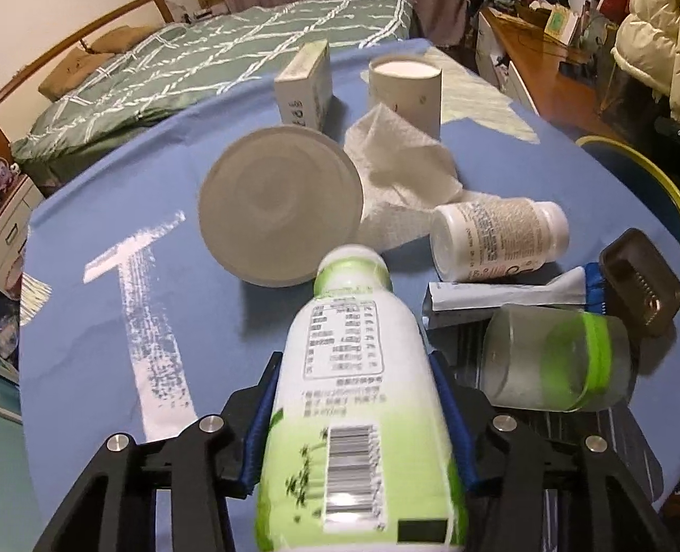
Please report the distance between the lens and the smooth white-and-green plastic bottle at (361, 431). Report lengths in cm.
7.0 cm

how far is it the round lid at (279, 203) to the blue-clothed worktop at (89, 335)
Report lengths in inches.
7.7 in

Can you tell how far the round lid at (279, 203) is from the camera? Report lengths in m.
0.172 m

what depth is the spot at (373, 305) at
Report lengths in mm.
111 mm

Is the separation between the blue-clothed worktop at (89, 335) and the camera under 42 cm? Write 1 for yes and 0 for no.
1

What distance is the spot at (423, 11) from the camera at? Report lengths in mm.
2068 mm

